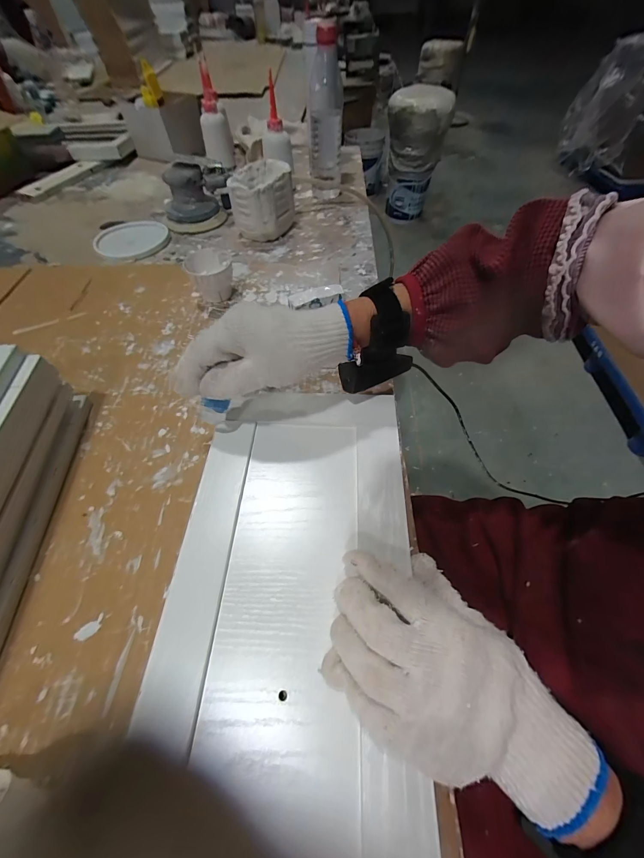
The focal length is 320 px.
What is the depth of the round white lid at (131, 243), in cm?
56.9
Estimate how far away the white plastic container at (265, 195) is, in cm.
55.2
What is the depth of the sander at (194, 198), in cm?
58.1
